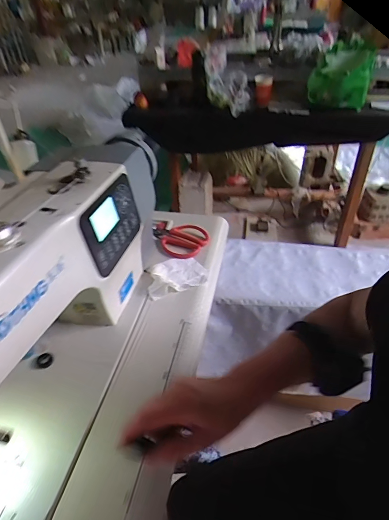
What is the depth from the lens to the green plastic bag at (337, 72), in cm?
117.6
